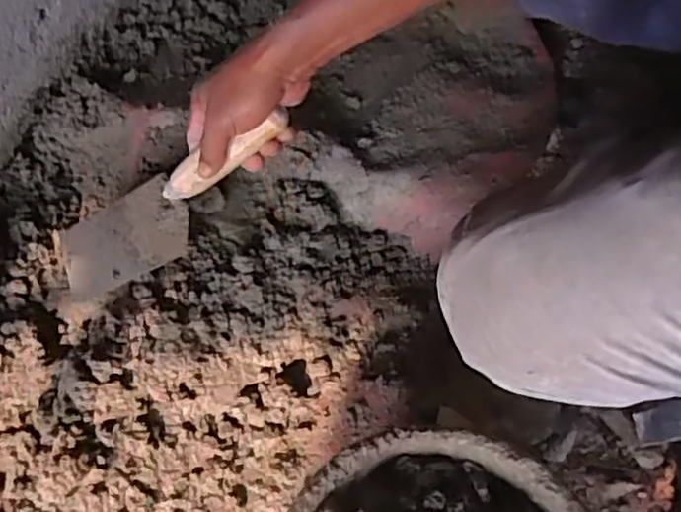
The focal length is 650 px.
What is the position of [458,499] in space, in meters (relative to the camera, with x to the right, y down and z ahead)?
(0.087, 0.180, 0.485)

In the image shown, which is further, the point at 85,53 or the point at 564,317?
the point at 85,53

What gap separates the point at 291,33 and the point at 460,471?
14.00 inches

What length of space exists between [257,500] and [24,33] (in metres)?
0.534

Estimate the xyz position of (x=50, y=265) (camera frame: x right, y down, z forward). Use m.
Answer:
(-0.320, 0.010, 0.722)

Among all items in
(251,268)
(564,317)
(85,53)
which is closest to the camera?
(564,317)

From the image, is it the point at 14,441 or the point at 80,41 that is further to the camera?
the point at 80,41

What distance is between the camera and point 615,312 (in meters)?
0.358

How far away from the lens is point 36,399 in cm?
63.0

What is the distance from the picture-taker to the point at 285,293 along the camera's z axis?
0.705m

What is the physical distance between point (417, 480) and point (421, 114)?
0.477 m

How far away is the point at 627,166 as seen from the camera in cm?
40.5

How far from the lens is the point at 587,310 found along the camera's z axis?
35.8 centimetres

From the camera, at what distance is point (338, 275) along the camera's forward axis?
73.1 cm

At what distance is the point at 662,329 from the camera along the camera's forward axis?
371 millimetres

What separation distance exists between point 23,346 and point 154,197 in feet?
0.666

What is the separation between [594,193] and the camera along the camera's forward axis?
38.4 centimetres

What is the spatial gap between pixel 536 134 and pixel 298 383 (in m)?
0.435

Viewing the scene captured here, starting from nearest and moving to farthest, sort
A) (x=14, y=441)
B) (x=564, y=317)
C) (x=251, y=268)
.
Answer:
(x=564, y=317)
(x=14, y=441)
(x=251, y=268)

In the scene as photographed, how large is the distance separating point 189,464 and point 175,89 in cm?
43.3

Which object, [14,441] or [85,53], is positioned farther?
[85,53]

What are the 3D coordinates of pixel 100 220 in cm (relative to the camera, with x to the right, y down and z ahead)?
(-24.5, -3.6, 66.5)

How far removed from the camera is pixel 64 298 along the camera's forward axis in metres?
0.694
